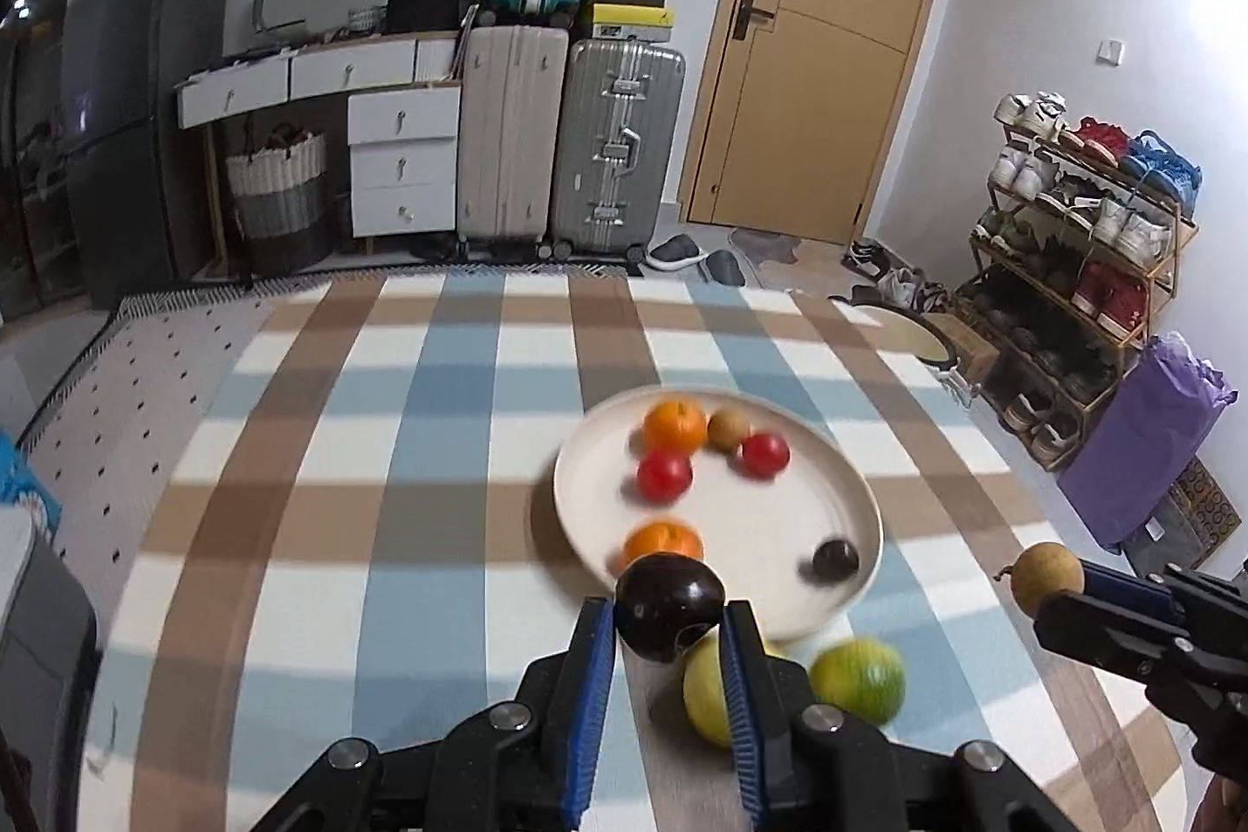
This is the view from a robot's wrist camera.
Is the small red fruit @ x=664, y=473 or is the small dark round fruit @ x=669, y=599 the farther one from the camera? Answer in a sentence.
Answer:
Between the small red fruit @ x=664, y=473 and the small dark round fruit @ x=669, y=599, the object deeper in the scene is the small red fruit.
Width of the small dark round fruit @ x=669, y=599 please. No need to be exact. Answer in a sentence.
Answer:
Edge to edge, the small dark round fruit @ x=669, y=599 spans 26 millimetres.
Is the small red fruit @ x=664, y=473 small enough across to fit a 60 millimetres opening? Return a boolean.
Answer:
True
